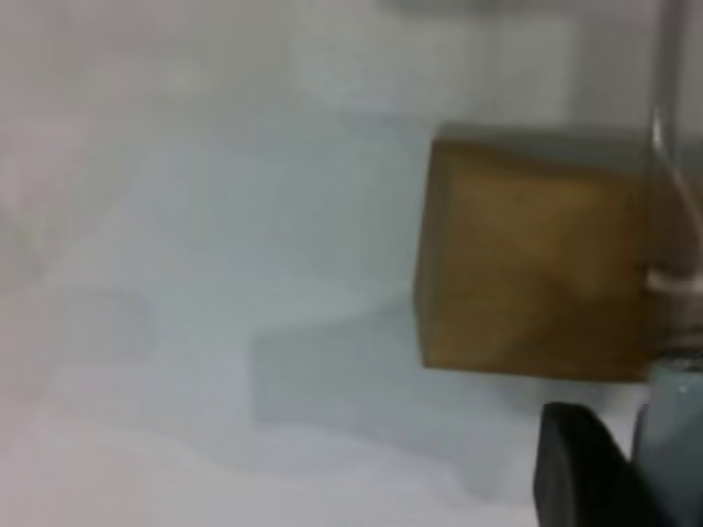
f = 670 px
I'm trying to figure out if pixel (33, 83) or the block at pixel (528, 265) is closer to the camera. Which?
The block at pixel (528, 265)
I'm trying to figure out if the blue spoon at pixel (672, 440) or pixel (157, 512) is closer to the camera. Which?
The blue spoon at pixel (672, 440)
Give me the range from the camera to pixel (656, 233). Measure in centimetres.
9.4cm
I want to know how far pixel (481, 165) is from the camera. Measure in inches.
3.8in
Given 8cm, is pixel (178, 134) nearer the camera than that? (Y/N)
N
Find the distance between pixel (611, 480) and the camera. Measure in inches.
3.7in
